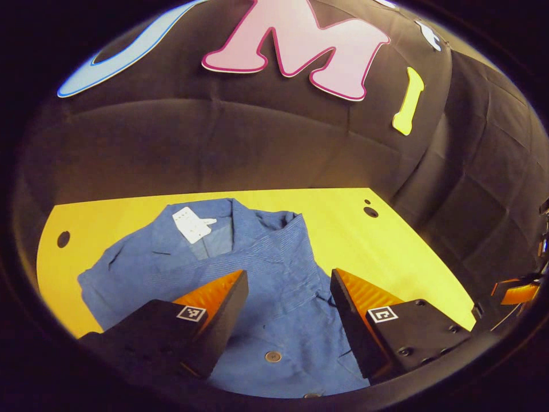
### I'd like the distance from the camera to the folded-in sleeve located at (243,260). I need it in millimeters. Leave out the unit.
292

### I'd like the distance from the camera to point (304,315). I need it in millimeters. Leave out the unit.
222

### I'd like the distance from the camera to point (392,290). I need it in millimeters. Leave out the unit.
266

### I'd like the distance from the camera to point (357,286). I need it in millimeters. Leave out the unit.
102

### I'd like the distance from the camera to point (232,205). I need it in millimeters. Leave out the unit.
387

### I'd like the distance from the camera to point (365,114). I need it in millimeters. Leave out the unit.
372

